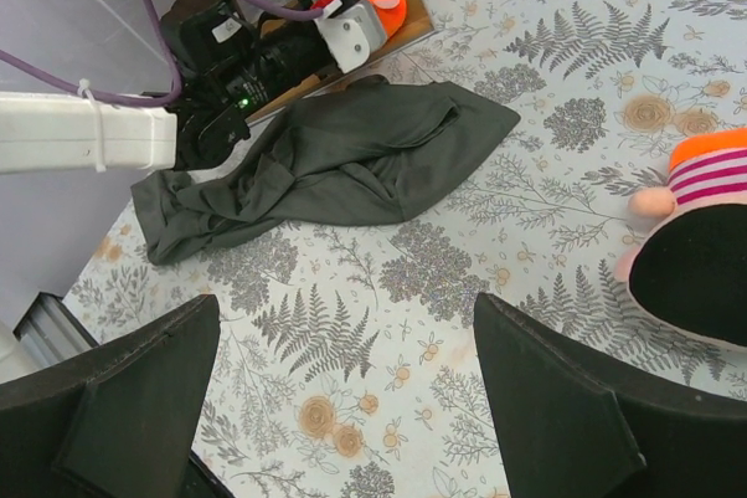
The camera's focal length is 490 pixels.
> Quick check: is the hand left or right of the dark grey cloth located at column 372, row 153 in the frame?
left
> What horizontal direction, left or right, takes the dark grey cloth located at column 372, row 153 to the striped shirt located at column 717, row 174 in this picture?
right
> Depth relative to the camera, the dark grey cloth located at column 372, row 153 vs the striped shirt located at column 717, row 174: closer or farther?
farther
